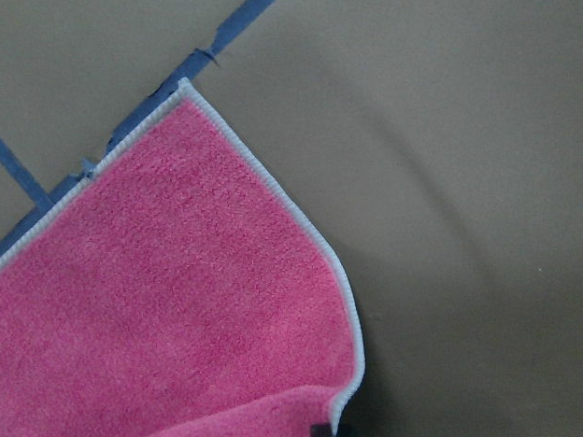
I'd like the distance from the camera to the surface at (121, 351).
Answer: Around 256 millimeters.
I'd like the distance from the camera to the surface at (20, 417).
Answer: Around 271 millimeters.
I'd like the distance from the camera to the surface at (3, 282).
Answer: Around 260 millimeters.
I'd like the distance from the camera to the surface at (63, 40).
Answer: Around 240 millimeters.
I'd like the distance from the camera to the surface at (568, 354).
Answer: Around 225 millimeters.
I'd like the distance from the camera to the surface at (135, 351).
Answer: Around 255 millimeters.
